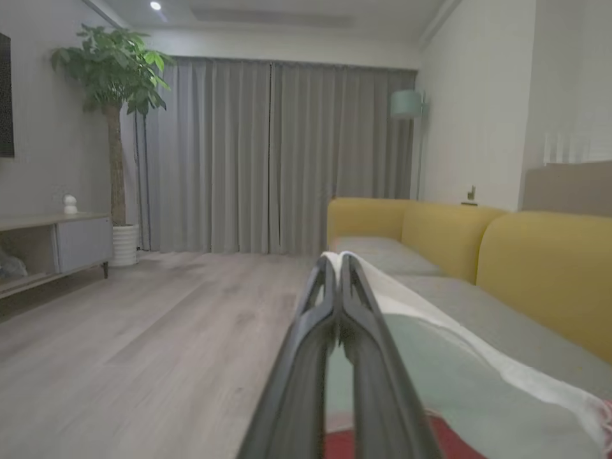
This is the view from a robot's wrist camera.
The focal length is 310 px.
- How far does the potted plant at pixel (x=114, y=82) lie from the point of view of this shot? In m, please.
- 2.561 m.
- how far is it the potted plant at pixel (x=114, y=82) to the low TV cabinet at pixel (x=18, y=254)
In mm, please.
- 1437 mm.
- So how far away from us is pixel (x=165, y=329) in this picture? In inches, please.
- 64.0 in.
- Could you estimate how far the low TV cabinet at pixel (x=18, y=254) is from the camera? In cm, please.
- 199.5 cm.
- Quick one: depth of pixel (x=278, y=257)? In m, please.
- 3.281 m.
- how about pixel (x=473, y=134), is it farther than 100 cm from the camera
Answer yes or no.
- Yes.
